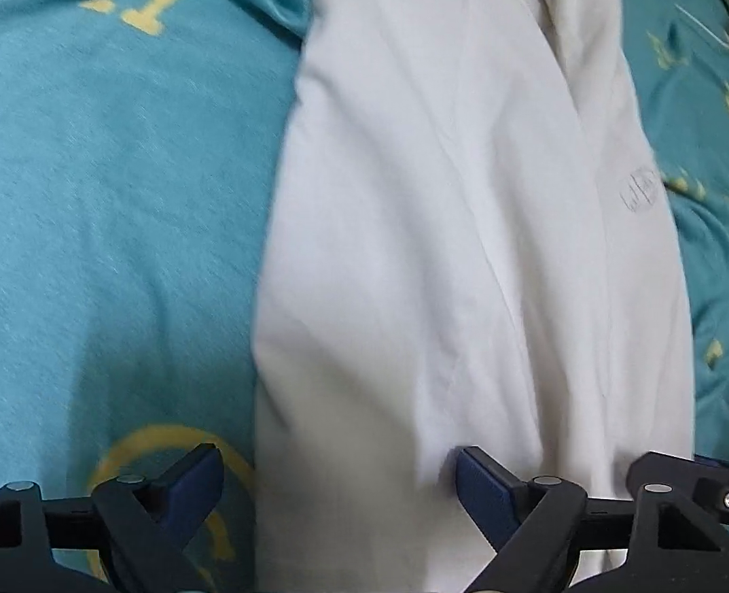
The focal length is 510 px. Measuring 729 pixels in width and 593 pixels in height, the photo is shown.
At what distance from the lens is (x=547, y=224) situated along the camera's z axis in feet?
0.594

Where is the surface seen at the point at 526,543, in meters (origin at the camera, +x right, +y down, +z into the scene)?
(0.027, 0.040, 0.073)

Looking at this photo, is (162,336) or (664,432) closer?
(162,336)

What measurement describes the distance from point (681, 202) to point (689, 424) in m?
0.143

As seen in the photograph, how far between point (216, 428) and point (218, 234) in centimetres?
6.6

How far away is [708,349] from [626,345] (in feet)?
0.385

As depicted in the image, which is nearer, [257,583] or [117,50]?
[257,583]

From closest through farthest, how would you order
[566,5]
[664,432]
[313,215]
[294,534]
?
[294,534], [313,215], [664,432], [566,5]

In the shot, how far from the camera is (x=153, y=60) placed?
0.565 ft

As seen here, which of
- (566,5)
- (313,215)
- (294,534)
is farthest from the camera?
(566,5)

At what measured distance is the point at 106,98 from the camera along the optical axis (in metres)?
0.164

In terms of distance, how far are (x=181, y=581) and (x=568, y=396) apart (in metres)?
0.143

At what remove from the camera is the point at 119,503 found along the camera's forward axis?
83 millimetres

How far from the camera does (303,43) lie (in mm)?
196

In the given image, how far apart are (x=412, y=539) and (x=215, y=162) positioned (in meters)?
0.146

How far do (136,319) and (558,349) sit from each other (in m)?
0.144

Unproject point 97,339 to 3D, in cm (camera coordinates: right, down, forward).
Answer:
(-8.6, 1.3, 14.8)

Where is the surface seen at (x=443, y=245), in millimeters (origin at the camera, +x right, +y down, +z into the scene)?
(25, -16, 159)

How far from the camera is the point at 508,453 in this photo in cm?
15.6

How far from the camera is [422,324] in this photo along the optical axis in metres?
0.157

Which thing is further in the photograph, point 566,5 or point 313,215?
point 566,5

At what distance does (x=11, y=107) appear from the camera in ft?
0.498

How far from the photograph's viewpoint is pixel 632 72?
0.318 meters
